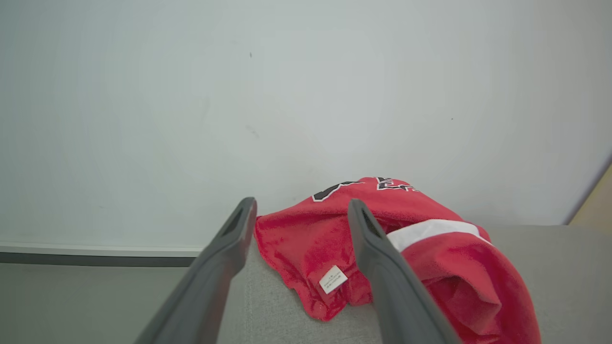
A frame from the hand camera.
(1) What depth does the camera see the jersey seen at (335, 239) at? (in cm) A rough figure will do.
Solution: 27 centimetres
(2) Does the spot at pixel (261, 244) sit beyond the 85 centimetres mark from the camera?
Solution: no
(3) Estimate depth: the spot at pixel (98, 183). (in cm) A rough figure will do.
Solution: 54 centimetres
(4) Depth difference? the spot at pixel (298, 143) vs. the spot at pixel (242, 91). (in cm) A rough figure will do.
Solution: 8 centimetres
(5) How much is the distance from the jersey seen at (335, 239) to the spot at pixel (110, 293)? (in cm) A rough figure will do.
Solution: 64 centimetres
